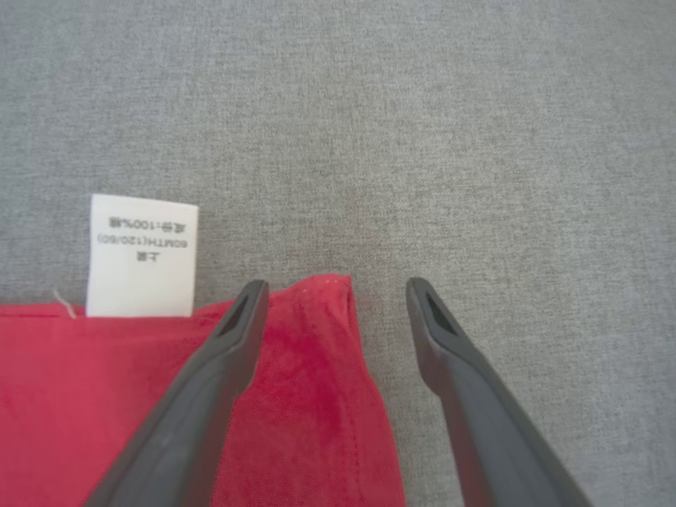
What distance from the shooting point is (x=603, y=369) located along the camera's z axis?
0.12m

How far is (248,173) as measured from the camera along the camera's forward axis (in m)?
0.13

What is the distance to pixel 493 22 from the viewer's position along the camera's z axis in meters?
0.16

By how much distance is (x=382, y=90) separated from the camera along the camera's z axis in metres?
0.14

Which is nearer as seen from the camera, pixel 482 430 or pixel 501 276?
pixel 482 430

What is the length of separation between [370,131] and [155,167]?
0.267 ft

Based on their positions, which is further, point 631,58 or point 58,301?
point 631,58

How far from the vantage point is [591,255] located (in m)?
0.13

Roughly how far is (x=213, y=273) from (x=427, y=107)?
105mm

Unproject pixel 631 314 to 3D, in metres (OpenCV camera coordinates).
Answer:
(0.110, 0.023, 0.123)

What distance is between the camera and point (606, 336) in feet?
0.39

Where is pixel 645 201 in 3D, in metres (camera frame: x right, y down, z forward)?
(0.125, -0.022, 0.136)

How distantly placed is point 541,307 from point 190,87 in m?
0.16

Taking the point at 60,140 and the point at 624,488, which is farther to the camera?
the point at 60,140

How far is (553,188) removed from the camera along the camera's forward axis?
135 millimetres

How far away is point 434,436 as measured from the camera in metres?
0.11

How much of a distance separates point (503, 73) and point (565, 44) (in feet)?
0.12
